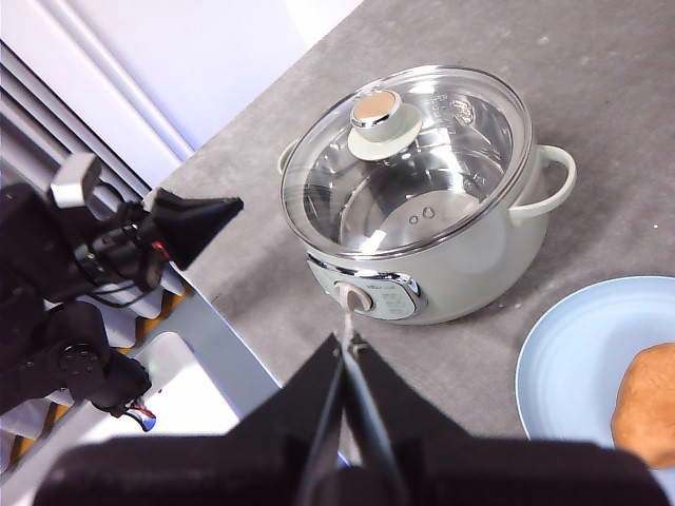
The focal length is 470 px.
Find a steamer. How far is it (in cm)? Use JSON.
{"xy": [464, 248], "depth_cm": 37.9}
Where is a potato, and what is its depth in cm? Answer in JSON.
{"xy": [649, 406], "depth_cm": 31.8}
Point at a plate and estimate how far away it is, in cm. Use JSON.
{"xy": [570, 358], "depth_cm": 40.5}
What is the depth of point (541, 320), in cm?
41.2
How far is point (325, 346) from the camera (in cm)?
11.7
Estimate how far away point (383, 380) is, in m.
0.100
